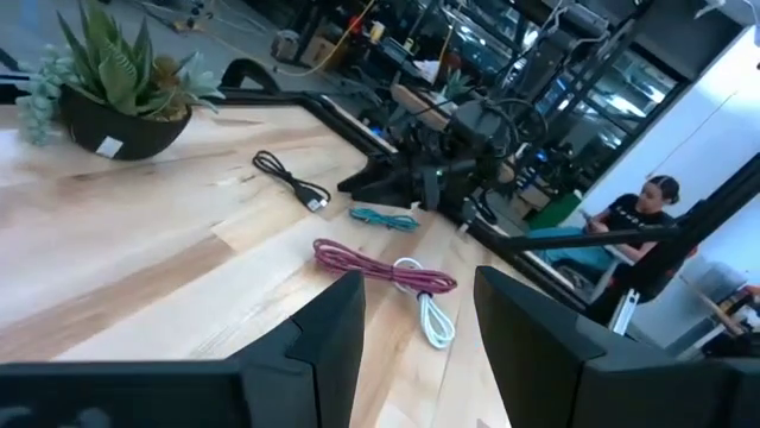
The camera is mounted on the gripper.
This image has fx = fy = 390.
Find the gripper displacement, left-right and up-down in the camera view, that aligns it with the plant seen at (146, 85). I need it in mm. A rough figure will do. Say it as you would aloud. Left: two hundred six millimetres, then up: fifty-one millimetres
The plant seen at (146, 85): how far in front of the fingers, along the direction the hand points in mm? A rough figure will do. Say it as you would aloud. Two hundred thirty-three millimetres
